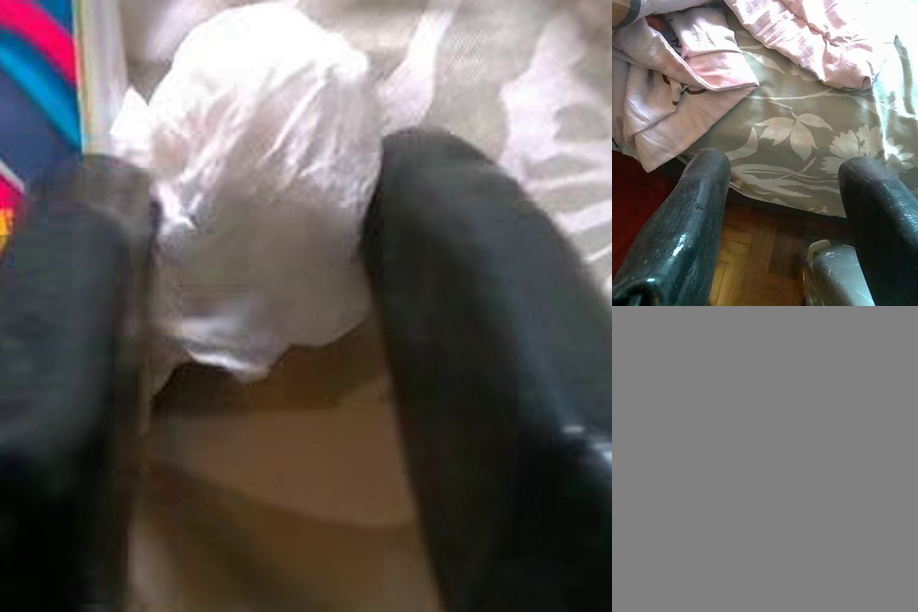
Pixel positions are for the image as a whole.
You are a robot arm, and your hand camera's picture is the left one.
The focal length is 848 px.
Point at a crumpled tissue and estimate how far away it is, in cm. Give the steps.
Position in the image: (258, 175)
Opposite edges: (230, 12), (284, 353)
Size in the image = √((284 - 230)² + (353 - 12)²) = 345 px
Actual size ≈ 4.0 cm
Depth = focal length × actual size / size in the image = 848 × 4.0 / 345 = 9.8 cm
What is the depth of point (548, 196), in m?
0.095
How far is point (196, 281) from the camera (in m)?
0.096
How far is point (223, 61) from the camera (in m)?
0.092
